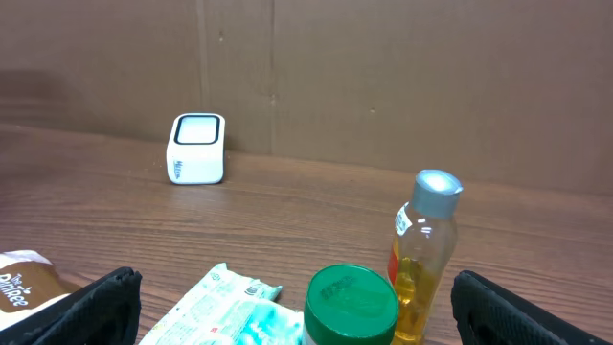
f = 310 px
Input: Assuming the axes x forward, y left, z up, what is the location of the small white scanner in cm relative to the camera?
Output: (50.2, 17.6, 3.4)
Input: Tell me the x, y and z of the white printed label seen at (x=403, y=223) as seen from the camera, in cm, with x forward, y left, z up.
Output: (22.9, -7.4, -3.9)
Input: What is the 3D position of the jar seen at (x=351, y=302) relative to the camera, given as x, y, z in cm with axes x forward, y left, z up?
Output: (20.9, -3.2, -8.8)
